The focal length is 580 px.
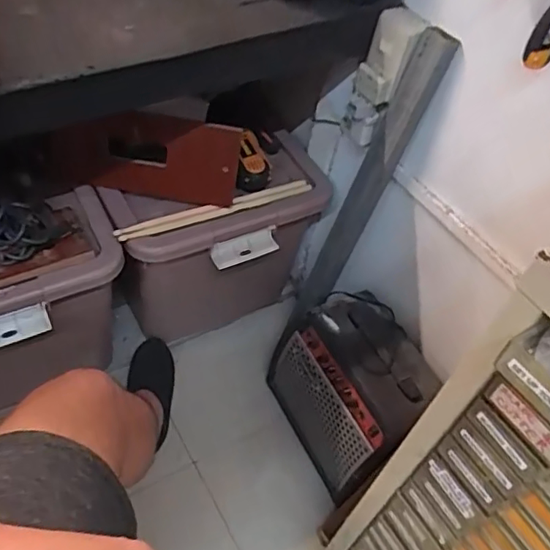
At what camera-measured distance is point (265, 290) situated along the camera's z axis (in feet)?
4.47

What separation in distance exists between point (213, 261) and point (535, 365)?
0.73 meters

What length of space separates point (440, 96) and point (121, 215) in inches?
22.27

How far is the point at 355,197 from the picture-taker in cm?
106.8

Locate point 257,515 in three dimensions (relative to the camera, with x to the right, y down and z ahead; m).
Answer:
(-0.036, 0.459, 1.120)

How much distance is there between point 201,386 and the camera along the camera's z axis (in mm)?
1274

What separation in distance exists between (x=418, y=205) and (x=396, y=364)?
0.28m

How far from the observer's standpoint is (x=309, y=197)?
1148 millimetres

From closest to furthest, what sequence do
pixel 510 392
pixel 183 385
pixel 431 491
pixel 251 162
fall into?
pixel 510 392
pixel 431 491
pixel 251 162
pixel 183 385

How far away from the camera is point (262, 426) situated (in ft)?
4.07

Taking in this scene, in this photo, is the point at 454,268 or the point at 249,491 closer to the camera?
the point at 454,268

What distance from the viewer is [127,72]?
713 mm

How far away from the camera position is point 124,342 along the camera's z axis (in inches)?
52.26

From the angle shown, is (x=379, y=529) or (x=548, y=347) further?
(x=379, y=529)

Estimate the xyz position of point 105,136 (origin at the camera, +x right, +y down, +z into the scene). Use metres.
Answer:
(-0.309, -0.253, 1.018)

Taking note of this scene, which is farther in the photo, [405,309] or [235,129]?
[405,309]

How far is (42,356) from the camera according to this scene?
1039 millimetres

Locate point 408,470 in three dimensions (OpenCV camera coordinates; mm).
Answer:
(140, 207, 635)

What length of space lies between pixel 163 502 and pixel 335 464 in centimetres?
33.6

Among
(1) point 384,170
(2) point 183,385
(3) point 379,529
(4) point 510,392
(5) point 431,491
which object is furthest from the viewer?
(2) point 183,385

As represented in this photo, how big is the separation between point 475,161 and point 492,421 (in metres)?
0.51

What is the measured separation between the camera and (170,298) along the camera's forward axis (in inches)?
45.86

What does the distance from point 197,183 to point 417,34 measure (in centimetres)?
45.1
